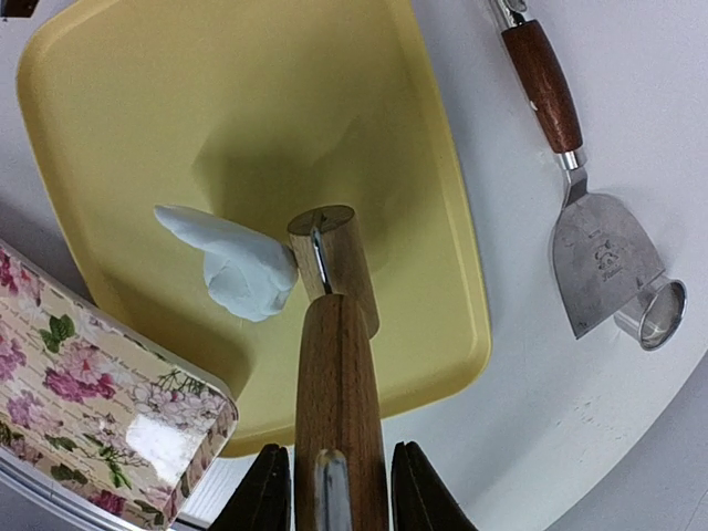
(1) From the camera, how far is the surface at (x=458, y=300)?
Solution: The surface at (x=458, y=300) lies at roughly 0.232 metres from the camera.
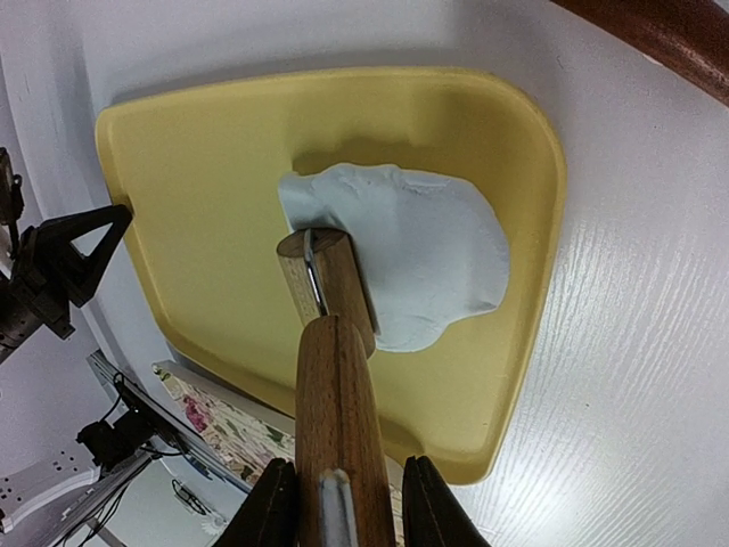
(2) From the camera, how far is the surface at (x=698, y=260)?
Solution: The surface at (x=698, y=260) lies at roughly 0.096 metres from the camera.
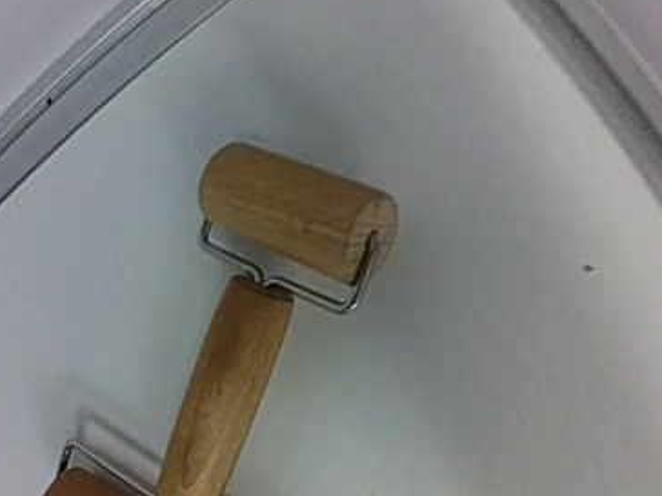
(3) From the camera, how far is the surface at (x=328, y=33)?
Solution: The surface at (x=328, y=33) lies at roughly 0.231 metres from the camera.
